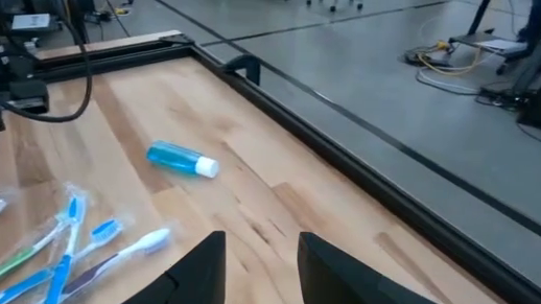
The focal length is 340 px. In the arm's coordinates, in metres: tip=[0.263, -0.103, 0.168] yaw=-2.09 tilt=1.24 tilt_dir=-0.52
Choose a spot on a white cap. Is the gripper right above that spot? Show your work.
White cap: at (207, 167)
Where the gripper would land: below the picture
Error right in the picture ≈ -0.039 m
Error up in the picture ≈ 0.259 m
Picture right, in the arm's axes = (cos(yaw), sin(yaw)) = (cos(-2.09), sin(-2.09)) = (-0.496, -0.868)
Picture up, in the arm's axes = (-sin(yaw), cos(yaw)) = (0.868, -0.496)
Move = error right * picture right + error up * picture up = -0.039 * (-0.496, -0.868) + 0.259 * (0.868, -0.496) = (0.244, -0.095) m
New position = tip + move = (0.263, -0.103) + (0.244, -0.095) = (0.507, -0.198) m
Length of the move = sqrt(0.244^2 + (-0.095)^2) = 0.262 m
Lined up (within 0.02 m)? 0.262 >= 0.02, so no
